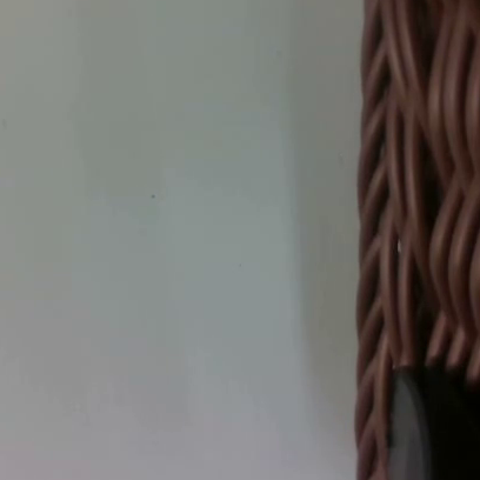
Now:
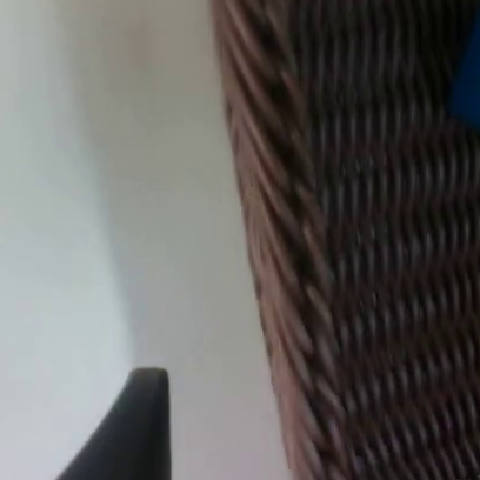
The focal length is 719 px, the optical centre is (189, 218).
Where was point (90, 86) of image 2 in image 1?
out of view
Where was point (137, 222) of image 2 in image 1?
out of view
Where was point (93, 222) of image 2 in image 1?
out of view
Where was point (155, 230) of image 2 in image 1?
out of view
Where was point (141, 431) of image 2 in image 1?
on the gripper
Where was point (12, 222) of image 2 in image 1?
out of view
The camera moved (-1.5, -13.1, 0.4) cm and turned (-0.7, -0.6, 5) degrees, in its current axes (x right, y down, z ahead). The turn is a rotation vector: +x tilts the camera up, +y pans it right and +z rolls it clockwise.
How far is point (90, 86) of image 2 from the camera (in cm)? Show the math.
In image 1: out of view, so can't triangulate
Depth by eye ≈ 22.0 cm
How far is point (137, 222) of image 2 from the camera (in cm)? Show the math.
In image 1: out of view, so can't triangulate
Depth by eye ≈ 23.0 cm
